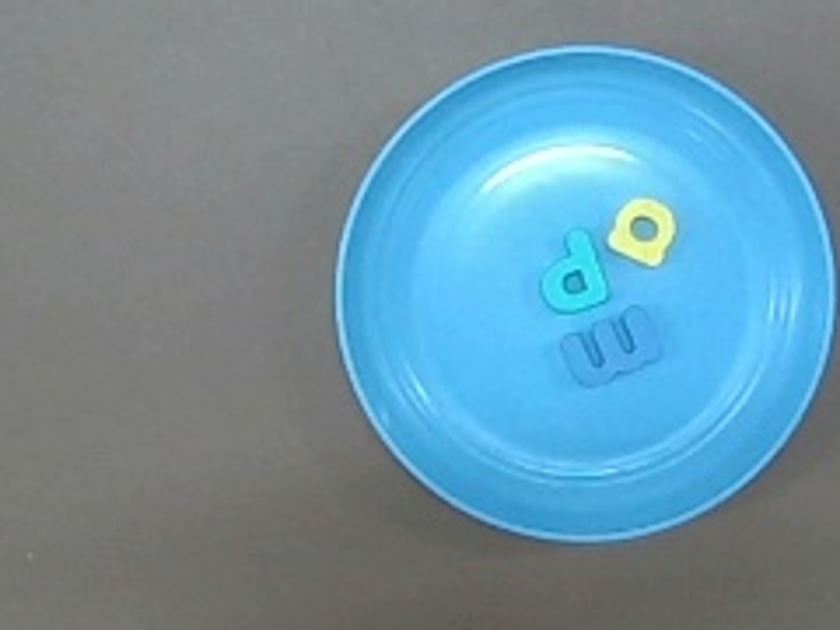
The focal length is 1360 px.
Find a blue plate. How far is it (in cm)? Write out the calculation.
Location: (586, 246)
Endpoints: (337, 295), (834, 295)
Apparent size = 834 - 337 = 497 px
Real size ~ 19.6 cm
Distance = focal length * real size / apparent size = 1360 * 19.6 / 497 = 53.6 cm
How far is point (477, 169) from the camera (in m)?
0.55
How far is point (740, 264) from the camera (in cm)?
55.0
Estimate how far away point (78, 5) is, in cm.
55.5
